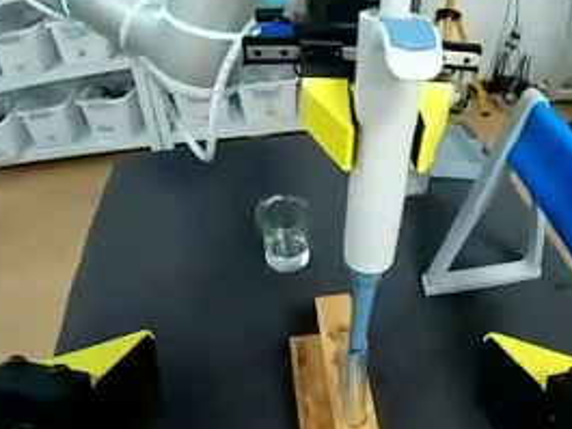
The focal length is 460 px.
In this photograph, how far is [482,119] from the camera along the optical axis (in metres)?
2.297

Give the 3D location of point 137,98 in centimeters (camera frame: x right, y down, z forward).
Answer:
(-71.3, -54.0, 203.0)

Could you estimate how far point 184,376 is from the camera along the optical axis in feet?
1.603

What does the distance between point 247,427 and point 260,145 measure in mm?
524

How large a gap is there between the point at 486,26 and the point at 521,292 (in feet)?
7.677

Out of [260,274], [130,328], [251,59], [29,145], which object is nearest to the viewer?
[251,59]

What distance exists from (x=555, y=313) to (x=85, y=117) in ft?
7.474

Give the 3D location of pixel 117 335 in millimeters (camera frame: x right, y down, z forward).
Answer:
(-213, 154, 534)

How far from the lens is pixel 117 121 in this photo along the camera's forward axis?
2.062m

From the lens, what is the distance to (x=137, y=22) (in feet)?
1.350

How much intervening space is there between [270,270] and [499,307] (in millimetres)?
300

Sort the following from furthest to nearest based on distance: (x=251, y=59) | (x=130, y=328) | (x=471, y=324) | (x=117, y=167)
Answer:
(x=117, y=167) → (x=130, y=328) → (x=471, y=324) → (x=251, y=59)

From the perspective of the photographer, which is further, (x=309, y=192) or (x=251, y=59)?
(x=309, y=192)

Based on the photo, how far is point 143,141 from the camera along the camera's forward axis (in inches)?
84.92

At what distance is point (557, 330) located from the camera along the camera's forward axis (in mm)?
472

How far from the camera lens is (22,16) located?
1947 millimetres

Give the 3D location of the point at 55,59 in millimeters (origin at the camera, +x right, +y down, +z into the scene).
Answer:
(-1139, -727, 1920)

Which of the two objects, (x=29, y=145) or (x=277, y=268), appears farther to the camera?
(x=29, y=145)

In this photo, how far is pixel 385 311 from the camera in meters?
0.534

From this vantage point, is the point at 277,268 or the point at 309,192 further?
the point at 309,192

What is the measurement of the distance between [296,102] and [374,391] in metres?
1.759

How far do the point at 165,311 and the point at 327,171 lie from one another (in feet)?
1.165

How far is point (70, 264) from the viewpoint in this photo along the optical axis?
1693mm
